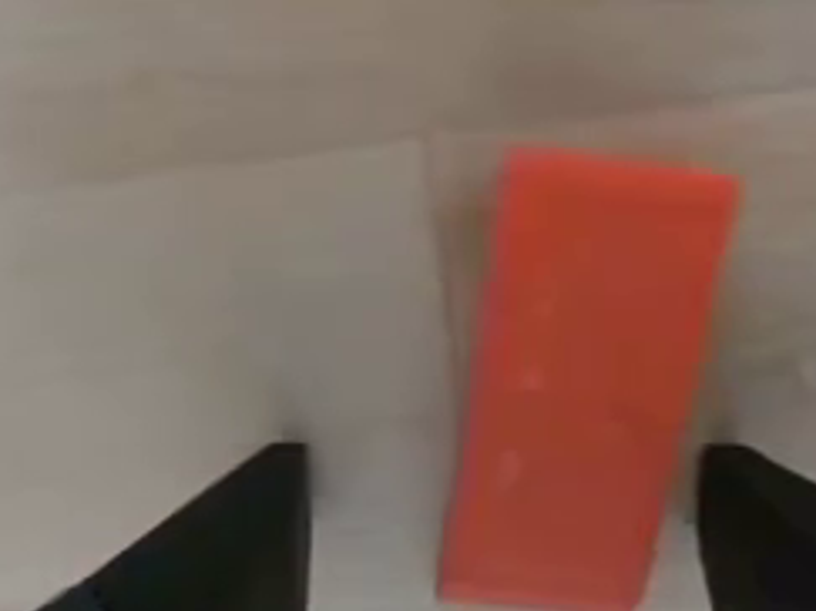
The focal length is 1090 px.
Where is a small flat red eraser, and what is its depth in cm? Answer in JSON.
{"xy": [585, 374], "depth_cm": 8.8}
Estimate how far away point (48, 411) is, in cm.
9.4
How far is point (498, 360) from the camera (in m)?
0.088
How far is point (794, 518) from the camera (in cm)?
8.6
